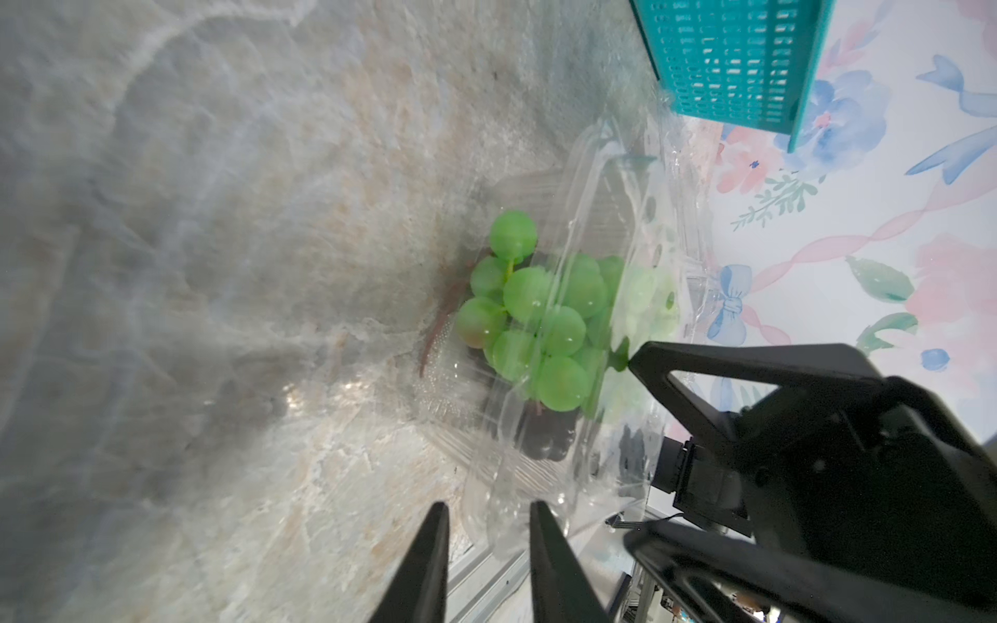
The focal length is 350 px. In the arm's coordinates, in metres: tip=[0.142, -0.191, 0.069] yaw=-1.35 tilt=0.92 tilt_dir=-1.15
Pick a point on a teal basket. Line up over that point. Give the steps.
Teal basket: at (735, 53)
Where the gripper would land: (366, 431)
Gap right in the picture ≈ 0.255 m
Gap up in the picture ≈ 0.162 m
Picture right, in the arm's axes = (cos(yaw), sin(yaw)) = (cos(-1.35), sin(-1.35)) = (0.219, -0.976)
Picture up, in the arm's axes = (-sin(yaw), cos(yaw)) = (0.976, 0.219)
Move = gap right × picture right + gap up × picture up = 0.255 × (0.219, -0.976) + 0.162 × (0.976, 0.219) = (0.214, -0.213) m
Target = tip + move = (0.142, -0.191) + (0.214, -0.213) = (0.356, -0.404) m
Length of the move = √(0.214² + (-0.213)²) = 0.302 m
Lined up to begin with (within 0.02 m)? 0.302 ≥ 0.02, so no
